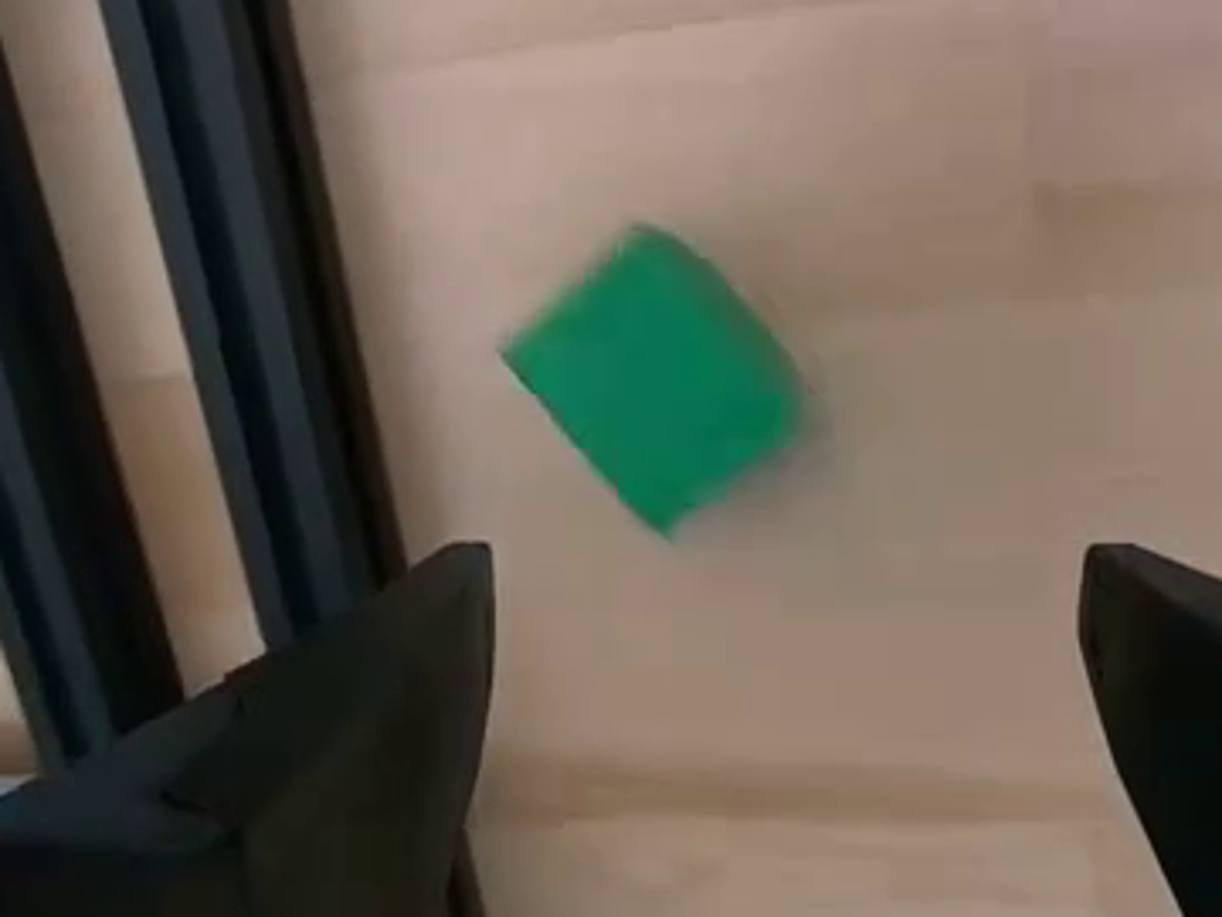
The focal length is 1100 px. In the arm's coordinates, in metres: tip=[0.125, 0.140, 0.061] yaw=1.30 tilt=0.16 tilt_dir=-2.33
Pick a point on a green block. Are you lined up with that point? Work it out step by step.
Green block: at (656, 375)
Spot straight below the gripper: (807, 413)
Offset right in the image: about -0.021 m
Offset up in the image: about 0.010 m
Image right, in the arm's axes = (cos(yaw), sin(yaw)) = (cos(1.30), sin(1.30)) = (0.267, 0.964)
Image up, in the arm's axes = (-sin(yaw), cos(yaw)) = (-0.964, 0.267)
Move = offset right * image right + offset up * image up = -0.021 * (0.267, 0.964) + 0.010 * (-0.964, 0.267) = (-0.015, -0.018) m
New position = tip + move = (0.125, 0.140) + (-0.015, -0.018) = (0.110, 0.122) m
Length of the move = sqrt((-0.015)^2 + (-0.018)^2) = 0.023 m
Lined up (within 0.02 m)? 0.023 >= 0.02, so no
